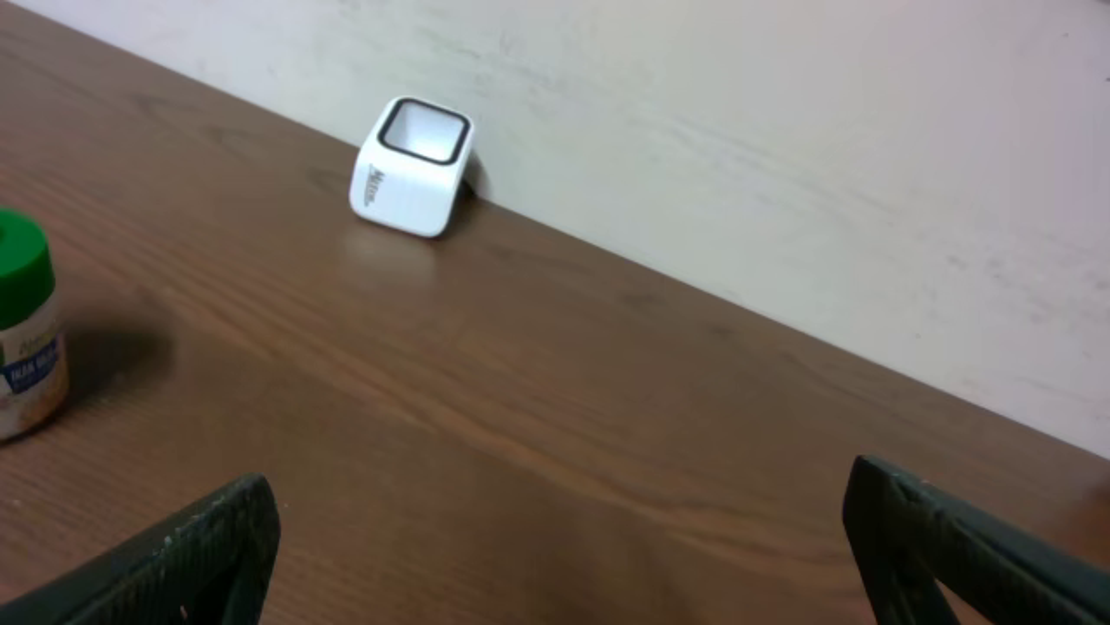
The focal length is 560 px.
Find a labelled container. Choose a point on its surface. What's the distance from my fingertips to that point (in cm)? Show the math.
Where the fingertips would meet: at (548, 517), depth: about 9.5 cm
Labelled container: at (32, 348), depth: about 23.3 cm
Forward = object depth - fingertip depth = 23.3 - 9.5 = 13.8 cm
Right of the fingertips: about -21.6 cm
Down from the fingertips: about -1.9 cm
Distance = sqrt(forward^2 + right^2 + down^2) = sqrt(13.8^2 + (-21.6)^2 + (-1.9)^2) = 25.7 cm
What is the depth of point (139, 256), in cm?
36.2
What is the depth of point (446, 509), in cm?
27.9
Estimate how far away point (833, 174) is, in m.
0.527
